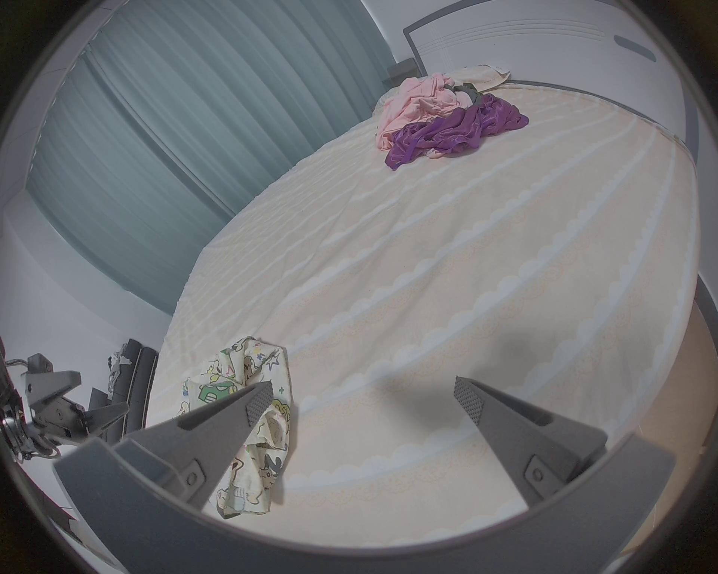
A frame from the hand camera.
* **farther from camera (the surface at (383, 322) vs the surface at (447, 412)):** The surface at (383, 322)
* **more distant of the surface at (255, 150) / the surface at (342, 359):** The surface at (255, 150)
* **nearer the camera, the surface at (235, 178) or the surface at (198, 316):** The surface at (198, 316)
* **viewer distance to the surface at (482, 128):** 27.6 cm
* **Euclidean the surface at (383, 322)–the surface at (447, 412):** 10.3 cm
